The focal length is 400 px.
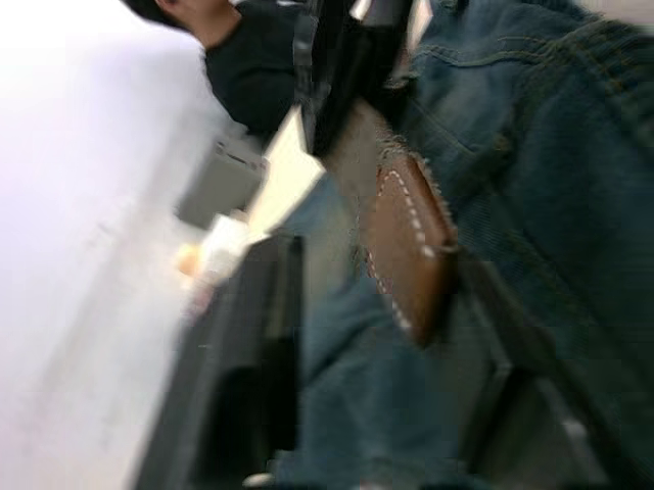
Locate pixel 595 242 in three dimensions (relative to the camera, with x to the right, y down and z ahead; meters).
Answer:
(0.083, 0.000, 0.120)

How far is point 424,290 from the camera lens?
2.86 inches

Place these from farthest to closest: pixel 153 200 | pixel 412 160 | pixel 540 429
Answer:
pixel 153 200, pixel 412 160, pixel 540 429

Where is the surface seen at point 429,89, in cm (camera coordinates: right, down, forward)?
(7.0, -10.1, 26.2)

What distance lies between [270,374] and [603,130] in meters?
0.131

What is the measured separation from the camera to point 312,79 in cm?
14.6

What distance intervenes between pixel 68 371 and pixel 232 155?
1.488ft

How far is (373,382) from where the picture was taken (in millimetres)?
211

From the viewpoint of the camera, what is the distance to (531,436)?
0.187 feet

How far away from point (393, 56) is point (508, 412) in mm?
128

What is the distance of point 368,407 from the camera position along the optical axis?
20.8 cm

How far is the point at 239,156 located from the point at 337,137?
1.968ft

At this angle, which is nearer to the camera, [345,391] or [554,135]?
[554,135]

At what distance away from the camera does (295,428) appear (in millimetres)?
67

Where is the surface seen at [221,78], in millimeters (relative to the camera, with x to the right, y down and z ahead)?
(-231, -379, 918)

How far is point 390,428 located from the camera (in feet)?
0.626

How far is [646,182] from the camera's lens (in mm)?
113

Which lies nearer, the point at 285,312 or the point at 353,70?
the point at 285,312

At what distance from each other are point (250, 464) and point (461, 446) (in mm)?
38

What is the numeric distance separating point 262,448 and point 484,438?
3.7 centimetres

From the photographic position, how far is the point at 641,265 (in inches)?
4.24

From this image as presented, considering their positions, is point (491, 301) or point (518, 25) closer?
point (491, 301)

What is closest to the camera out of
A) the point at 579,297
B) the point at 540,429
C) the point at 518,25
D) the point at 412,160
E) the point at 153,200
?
the point at 540,429
